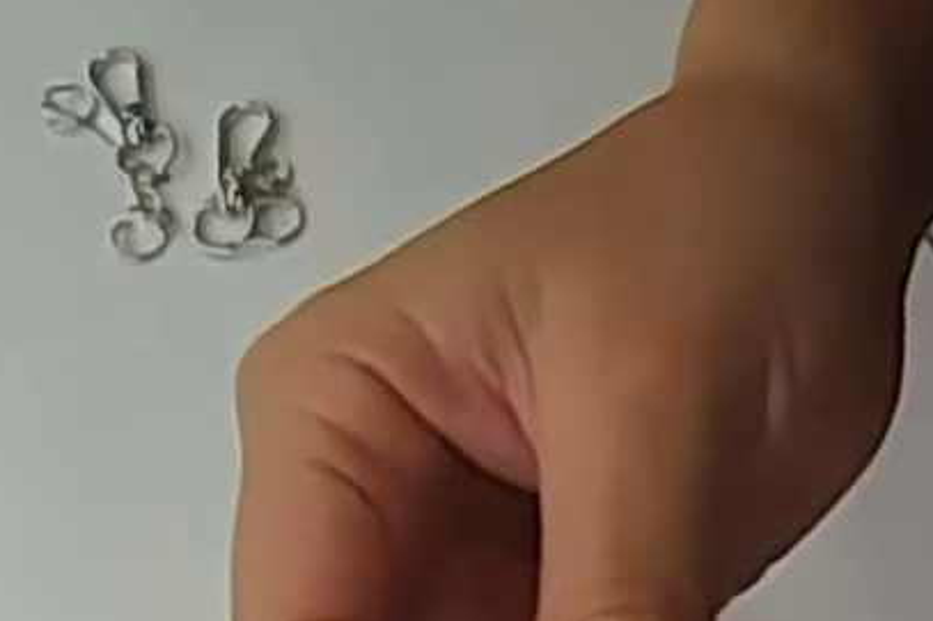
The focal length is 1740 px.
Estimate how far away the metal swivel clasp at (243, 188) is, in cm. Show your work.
Edges: (244, 101), (243, 252)
Physical span ≈ 3.4 cm
Span in pixels = √((244 - 243)² + (252 - 101)²) = 151 px
Distance = focal length × physical span / span in pixels = 1740 × 3.4 / 151 = 39.2 cm
